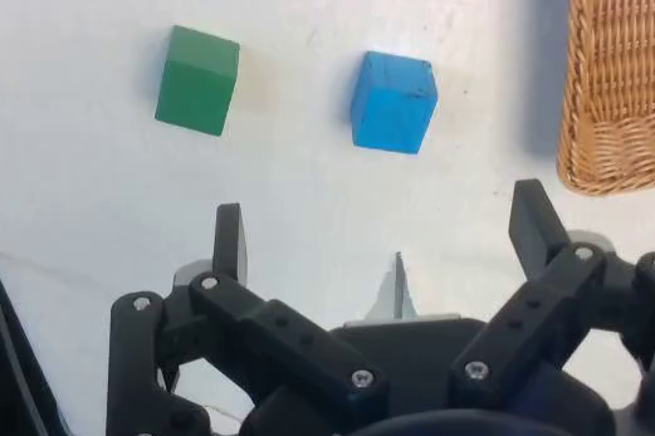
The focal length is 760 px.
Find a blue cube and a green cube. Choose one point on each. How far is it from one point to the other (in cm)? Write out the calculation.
Blue cube: at (394, 102), depth ≈ 53.5 cm
Green cube: at (196, 82), depth ≈ 52.8 cm
Gap in the image plane ≈ 13.7 cm
Depth gap = 53.5 - 52.8 = 0.7 cm
Total distance = √(gap in the image plane² + depth gap²) = √(13.7² + 0.7²) = 13.7 cm
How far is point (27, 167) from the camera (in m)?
0.642
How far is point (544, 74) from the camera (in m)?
0.574
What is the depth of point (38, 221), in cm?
68.5
